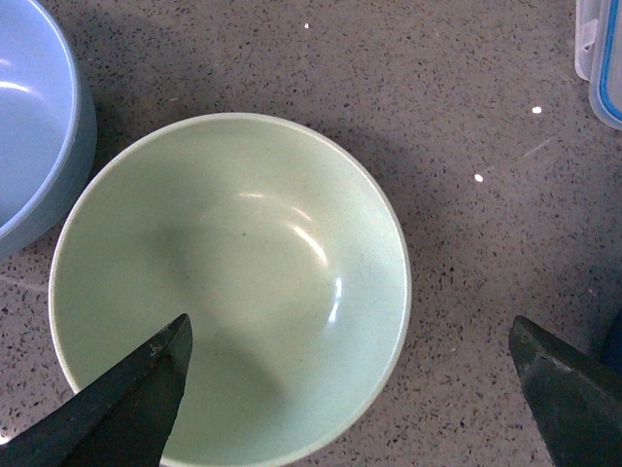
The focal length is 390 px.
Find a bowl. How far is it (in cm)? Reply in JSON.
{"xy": [236, 221], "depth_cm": 20.1}
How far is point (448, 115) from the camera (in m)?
0.222
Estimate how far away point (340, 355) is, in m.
0.173
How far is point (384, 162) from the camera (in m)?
0.214
